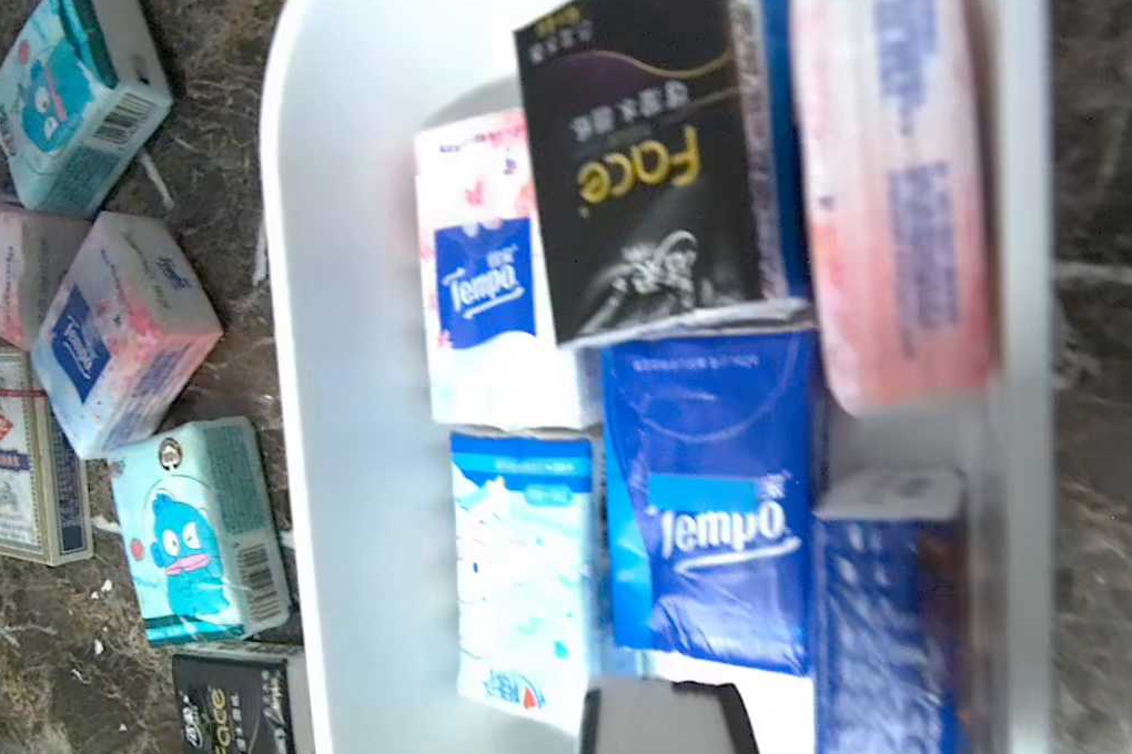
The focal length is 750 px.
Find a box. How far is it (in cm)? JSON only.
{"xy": [81, 101], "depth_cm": 26.3}
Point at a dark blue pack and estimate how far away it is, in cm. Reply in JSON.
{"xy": [709, 401], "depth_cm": 16.5}
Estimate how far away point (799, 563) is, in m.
0.161
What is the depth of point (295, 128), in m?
0.174
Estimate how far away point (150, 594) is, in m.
0.276
